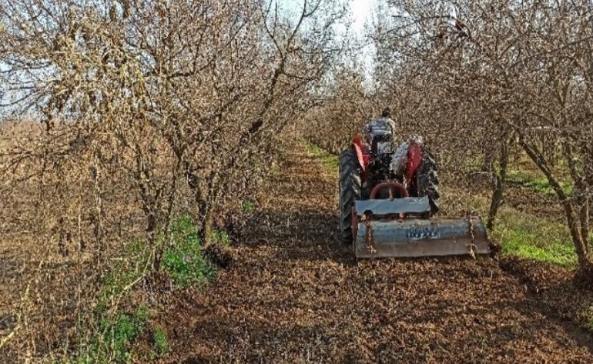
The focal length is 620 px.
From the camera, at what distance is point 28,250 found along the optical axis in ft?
13.7

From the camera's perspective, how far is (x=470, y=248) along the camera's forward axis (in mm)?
7725

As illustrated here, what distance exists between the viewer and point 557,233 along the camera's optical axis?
10.7 m

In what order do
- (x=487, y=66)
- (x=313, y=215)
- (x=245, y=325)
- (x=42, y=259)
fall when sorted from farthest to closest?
(x=313, y=215), (x=487, y=66), (x=245, y=325), (x=42, y=259)

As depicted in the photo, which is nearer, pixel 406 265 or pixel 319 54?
pixel 406 265

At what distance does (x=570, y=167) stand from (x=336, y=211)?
5.67m

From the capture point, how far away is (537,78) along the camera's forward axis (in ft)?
21.6

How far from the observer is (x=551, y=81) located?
655 cm

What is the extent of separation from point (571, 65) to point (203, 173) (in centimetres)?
420

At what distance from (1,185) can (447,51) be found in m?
4.45

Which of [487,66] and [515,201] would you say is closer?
[487,66]

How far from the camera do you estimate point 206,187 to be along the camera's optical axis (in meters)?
7.89

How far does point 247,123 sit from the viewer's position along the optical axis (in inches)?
350

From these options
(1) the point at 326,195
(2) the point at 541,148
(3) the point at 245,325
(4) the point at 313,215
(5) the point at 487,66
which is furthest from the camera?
(1) the point at 326,195

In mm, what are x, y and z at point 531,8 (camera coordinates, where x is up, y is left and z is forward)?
(1695, -2294, 6059)

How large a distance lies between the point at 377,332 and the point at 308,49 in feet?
19.4

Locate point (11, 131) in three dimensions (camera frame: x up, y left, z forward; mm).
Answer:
(410, 2302, 4983)

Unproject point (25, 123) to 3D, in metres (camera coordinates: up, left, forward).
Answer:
(0.48, 2.24, 5.10)

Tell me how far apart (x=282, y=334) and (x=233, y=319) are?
2.12 ft

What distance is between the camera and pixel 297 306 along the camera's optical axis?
20.6ft

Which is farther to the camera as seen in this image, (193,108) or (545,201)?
(545,201)

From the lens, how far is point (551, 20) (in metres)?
6.06

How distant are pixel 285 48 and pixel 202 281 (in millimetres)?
3760
